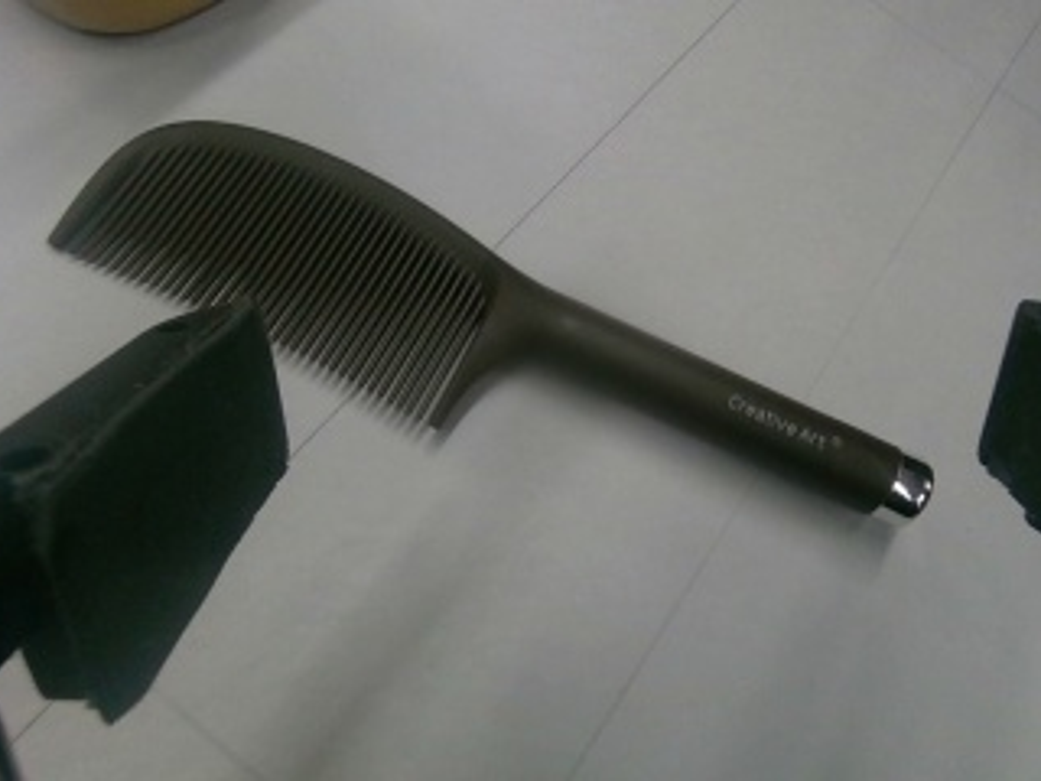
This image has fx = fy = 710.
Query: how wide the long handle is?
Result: It's about 1.6 centimetres across.
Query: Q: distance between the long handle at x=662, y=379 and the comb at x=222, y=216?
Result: roughly 11.7 centimetres
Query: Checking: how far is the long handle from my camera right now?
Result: The long handle sits about 16.8 centimetres away.
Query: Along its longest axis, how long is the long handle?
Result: 10.0 centimetres.
